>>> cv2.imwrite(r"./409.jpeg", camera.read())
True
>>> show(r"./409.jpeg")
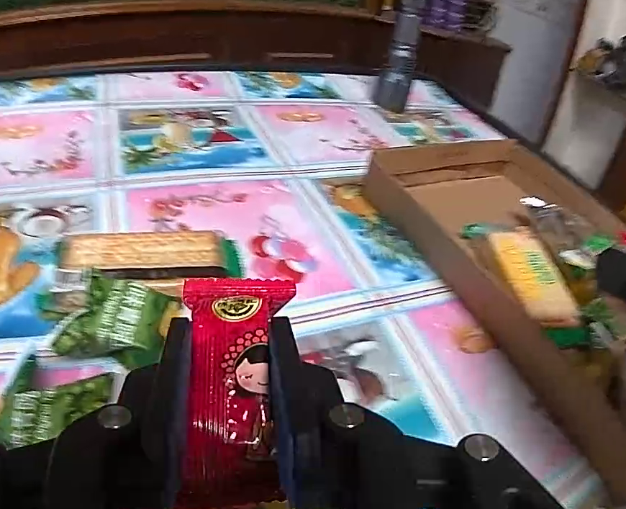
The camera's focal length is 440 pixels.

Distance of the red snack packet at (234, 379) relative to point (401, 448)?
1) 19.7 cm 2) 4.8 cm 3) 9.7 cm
2)

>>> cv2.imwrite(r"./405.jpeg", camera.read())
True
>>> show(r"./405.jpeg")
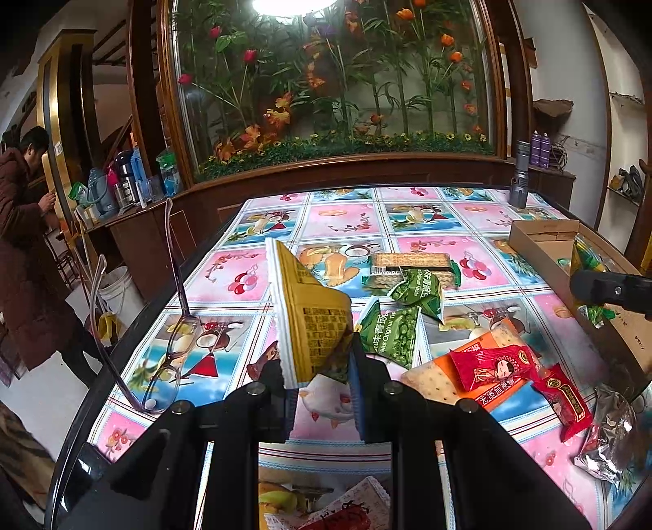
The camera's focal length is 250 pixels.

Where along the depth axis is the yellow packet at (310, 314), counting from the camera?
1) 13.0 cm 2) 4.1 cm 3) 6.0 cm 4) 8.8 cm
4)

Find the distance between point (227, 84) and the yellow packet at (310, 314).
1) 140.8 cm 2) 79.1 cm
1)

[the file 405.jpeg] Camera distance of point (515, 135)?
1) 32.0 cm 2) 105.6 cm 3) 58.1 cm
2)

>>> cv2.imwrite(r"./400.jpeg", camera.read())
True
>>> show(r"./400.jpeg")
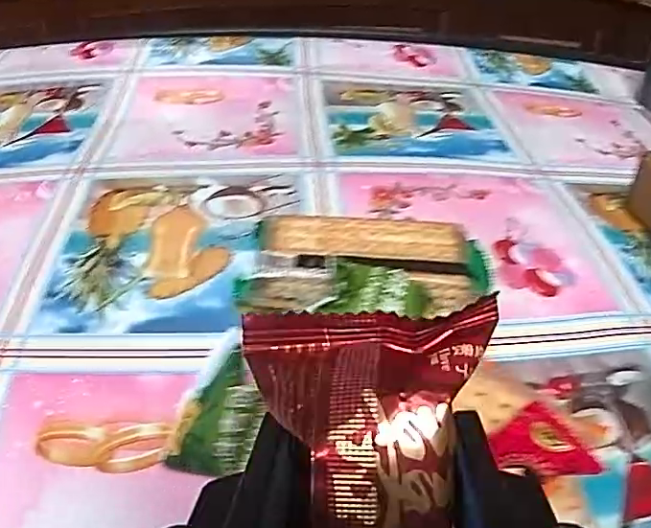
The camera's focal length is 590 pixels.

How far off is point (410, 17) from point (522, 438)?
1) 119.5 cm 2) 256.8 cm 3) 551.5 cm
1)

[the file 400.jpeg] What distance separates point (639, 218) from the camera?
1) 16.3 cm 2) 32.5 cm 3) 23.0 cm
2)

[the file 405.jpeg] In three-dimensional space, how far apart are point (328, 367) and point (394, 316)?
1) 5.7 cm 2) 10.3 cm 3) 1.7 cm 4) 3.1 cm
2)

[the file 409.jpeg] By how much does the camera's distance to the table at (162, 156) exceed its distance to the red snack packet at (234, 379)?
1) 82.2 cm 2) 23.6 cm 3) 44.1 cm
2)

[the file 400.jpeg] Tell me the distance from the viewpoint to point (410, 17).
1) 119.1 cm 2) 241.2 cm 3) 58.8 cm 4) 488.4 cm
1)

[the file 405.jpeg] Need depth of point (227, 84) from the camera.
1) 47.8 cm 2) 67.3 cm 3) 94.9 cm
3)

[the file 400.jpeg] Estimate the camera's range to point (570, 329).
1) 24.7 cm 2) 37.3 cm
1)

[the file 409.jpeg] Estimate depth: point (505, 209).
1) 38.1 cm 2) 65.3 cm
1)

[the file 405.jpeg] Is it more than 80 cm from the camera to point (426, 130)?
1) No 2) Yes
2)

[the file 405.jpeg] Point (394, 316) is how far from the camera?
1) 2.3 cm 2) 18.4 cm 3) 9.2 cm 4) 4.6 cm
2)

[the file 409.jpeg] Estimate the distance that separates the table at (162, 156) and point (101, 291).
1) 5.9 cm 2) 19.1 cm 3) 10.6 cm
2)

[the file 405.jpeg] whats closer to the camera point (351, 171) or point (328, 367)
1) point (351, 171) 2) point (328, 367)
2)

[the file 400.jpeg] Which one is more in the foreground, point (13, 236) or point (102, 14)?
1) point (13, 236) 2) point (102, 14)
1)

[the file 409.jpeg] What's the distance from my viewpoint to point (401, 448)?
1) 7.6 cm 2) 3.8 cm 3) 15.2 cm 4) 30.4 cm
1)

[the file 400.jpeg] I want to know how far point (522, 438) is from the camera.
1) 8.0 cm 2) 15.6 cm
2)

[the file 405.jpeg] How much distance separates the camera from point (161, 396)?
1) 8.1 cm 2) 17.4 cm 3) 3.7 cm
2)

